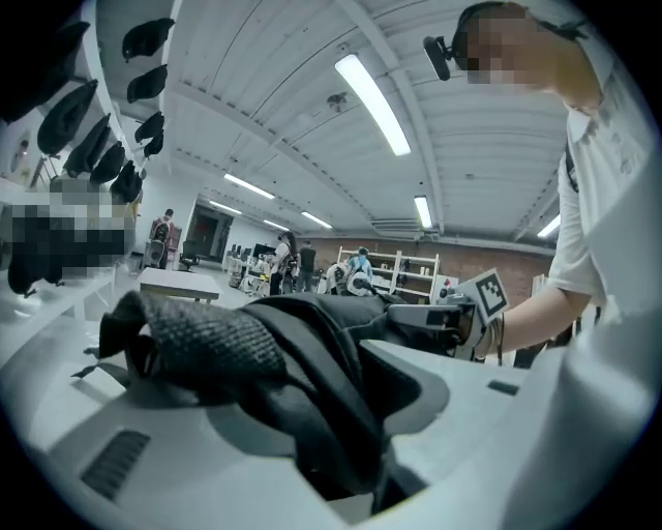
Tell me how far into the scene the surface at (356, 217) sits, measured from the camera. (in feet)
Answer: 14.6 ft
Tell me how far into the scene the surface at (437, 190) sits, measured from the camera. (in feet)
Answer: 6.8 ft
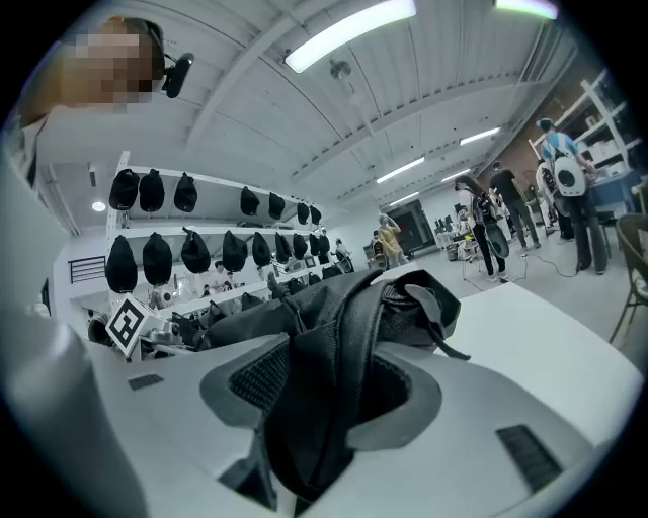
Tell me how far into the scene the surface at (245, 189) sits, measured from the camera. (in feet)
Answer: 3.5 ft
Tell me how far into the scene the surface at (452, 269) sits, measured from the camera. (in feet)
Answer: 8.7 ft
